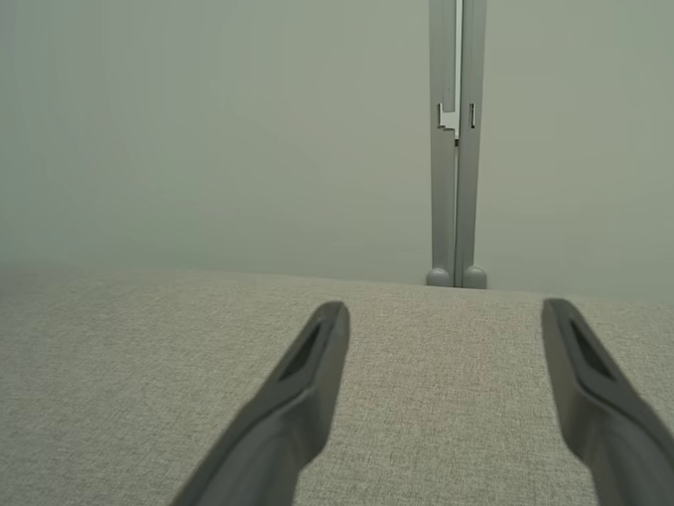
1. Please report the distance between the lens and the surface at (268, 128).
0.774 metres
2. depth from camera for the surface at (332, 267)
0.831 metres
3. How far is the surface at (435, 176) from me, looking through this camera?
0.727 metres
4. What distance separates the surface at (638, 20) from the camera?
0.570 metres
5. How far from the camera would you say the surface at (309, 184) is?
0.788 metres
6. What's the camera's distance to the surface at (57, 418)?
0.331 metres
